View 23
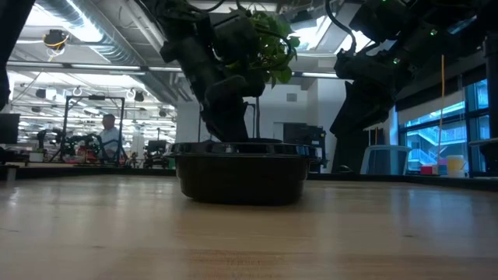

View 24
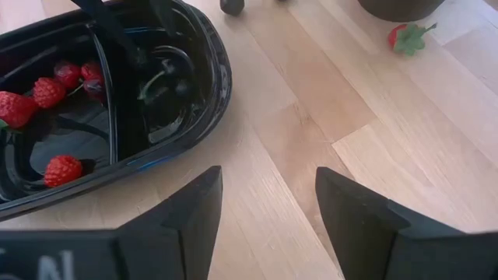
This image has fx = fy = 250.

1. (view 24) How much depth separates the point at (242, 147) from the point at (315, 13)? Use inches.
2 in
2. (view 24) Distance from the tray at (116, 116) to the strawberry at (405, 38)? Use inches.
10 in
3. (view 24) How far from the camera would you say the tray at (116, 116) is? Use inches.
8 in
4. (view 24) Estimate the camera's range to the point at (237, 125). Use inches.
9 in
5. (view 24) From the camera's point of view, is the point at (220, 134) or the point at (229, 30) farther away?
The point at (229, 30)
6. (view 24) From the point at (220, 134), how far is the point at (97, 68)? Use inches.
5 in
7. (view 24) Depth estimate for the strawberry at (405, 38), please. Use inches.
9 in
